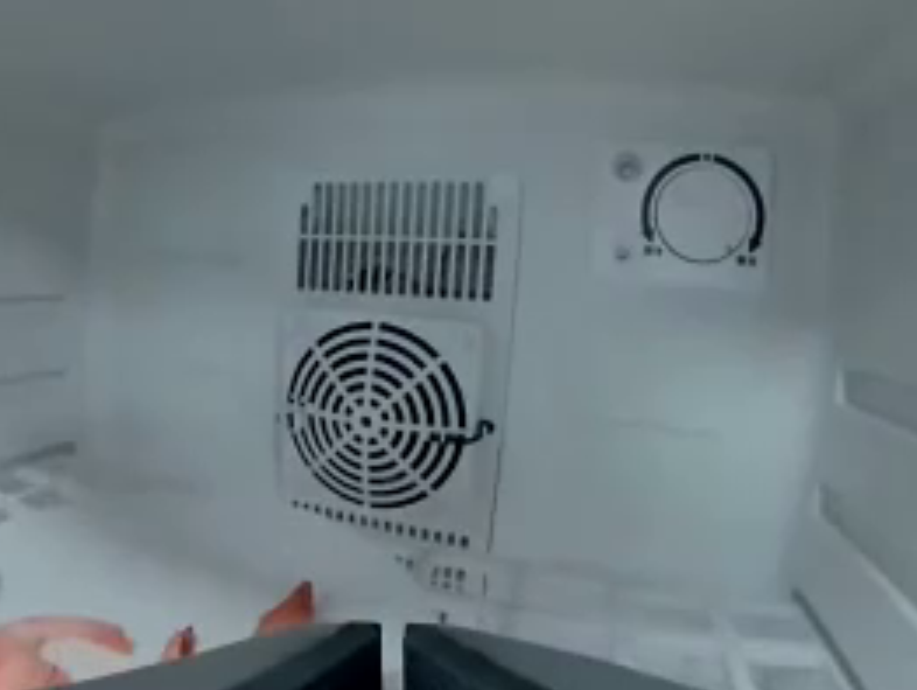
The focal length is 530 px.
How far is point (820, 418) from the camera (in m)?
0.158
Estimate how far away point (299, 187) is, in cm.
22.9
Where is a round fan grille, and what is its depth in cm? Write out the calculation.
Location: (372, 401)
Edges: (378, 323), (378, 506)
Apparent size = 506 - 323 = 183 px
Real size ≈ 7.7 cm
Depth = focal length · real size / apparent size = 530 · 7.7 / 183 = 22.3 cm
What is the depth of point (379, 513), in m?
0.222
